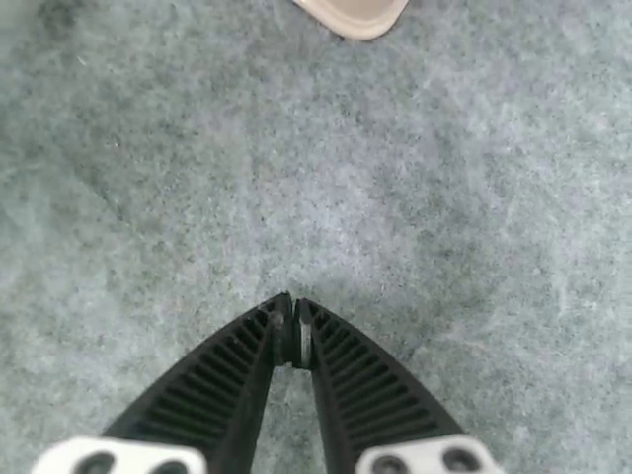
Estimate how far from the lens the spot at (158, 271) is. In millimetres, please. -> 139 mm.
Estimate how far from the lens the spot at (491, 445) is. In millimetres, please. -> 163 mm.
Estimate how far from the lens the spot at (563, 416) is. In millimetres, please. -> 173 mm.
Estimate how far from the lens the spot at (257, 209) is. In millimetres, please. -> 152 mm.
Estimate how far from the lens the spot at (300, 114) is. In millimetres, please. -> 161 mm.
Estimate how far from the lens the spot at (133, 131) is. In millimetres, please. -> 143 mm.
